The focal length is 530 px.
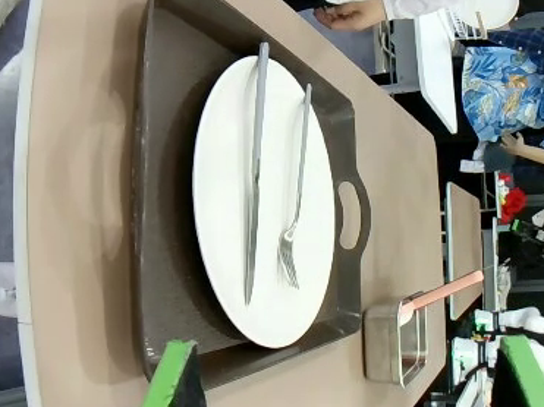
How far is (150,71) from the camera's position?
0.36 meters

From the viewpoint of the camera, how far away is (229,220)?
1.364 feet

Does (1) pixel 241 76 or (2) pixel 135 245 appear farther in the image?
(1) pixel 241 76

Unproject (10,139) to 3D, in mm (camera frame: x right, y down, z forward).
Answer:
(-620, -148, 1156)

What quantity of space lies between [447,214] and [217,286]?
186.7 cm

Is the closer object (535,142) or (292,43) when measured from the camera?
(292,43)

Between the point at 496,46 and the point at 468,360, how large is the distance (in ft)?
4.37

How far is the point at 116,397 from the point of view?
311 millimetres

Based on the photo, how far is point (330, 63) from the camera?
674 millimetres

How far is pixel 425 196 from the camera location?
1.14 m

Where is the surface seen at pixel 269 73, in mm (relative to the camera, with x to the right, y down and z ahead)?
(-4, -117, 473)

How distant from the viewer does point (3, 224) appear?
1.12 meters

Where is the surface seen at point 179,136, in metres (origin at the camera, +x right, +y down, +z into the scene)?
(-0.069, -0.049, 0.388)

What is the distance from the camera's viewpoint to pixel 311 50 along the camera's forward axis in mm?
619

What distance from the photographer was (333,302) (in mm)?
603

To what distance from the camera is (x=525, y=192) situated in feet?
14.14

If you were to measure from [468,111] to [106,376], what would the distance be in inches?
77.50

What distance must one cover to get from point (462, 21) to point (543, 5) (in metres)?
3.32

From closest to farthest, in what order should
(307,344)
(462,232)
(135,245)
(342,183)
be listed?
(135,245) < (307,344) < (342,183) < (462,232)

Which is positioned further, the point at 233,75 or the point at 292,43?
the point at 292,43

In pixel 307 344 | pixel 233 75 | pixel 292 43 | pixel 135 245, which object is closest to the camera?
pixel 135 245

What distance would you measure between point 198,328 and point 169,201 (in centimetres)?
9.8

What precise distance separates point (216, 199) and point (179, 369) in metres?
0.28
